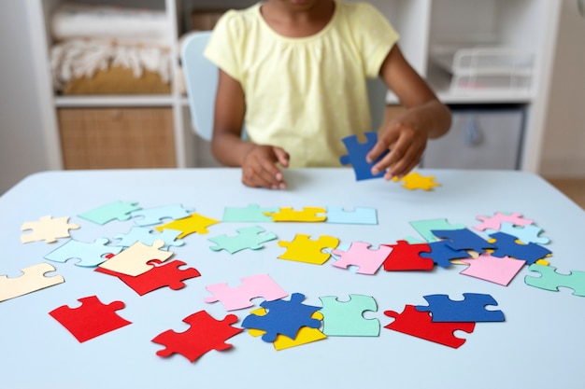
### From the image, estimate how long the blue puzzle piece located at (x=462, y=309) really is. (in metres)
0.086 metres

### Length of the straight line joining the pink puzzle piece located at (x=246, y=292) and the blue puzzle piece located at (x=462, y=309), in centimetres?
21.6 centimetres

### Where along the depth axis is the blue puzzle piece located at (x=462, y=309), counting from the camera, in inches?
33.2 inches

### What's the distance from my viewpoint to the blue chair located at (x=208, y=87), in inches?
58.7 inches

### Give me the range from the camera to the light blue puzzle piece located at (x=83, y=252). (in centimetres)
96.2 centimetres

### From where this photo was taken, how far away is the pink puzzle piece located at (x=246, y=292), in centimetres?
87.6 centimetres

